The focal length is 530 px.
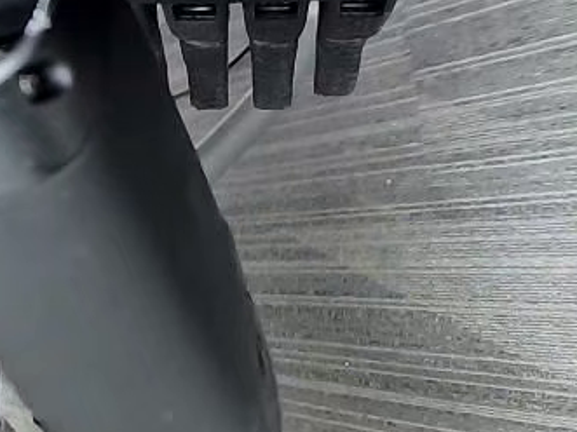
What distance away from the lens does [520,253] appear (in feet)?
1.966

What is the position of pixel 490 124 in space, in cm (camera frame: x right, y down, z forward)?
(22.1, -10.2, 59.8)

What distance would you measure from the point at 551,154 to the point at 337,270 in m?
0.289

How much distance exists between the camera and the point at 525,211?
592mm

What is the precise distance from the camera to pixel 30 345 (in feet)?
0.199

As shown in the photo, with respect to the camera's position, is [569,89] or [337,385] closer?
[569,89]

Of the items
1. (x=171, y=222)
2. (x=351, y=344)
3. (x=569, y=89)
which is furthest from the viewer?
(x=351, y=344)

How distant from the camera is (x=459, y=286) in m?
0.638

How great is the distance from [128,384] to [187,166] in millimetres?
28

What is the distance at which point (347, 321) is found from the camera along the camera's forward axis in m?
0.717

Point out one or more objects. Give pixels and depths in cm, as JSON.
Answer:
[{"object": "floor", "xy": [509, 155], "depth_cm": 59.2}]

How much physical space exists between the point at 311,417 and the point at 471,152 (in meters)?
0.412

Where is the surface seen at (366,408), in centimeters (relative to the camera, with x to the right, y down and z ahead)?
(9.4, 23.9, 71.4)

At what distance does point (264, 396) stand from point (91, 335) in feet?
0.113

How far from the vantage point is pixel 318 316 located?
2.433 ft

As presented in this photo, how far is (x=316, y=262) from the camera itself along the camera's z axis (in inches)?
28.97

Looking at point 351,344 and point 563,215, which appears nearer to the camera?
point 563,215

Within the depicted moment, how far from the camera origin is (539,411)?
608mm
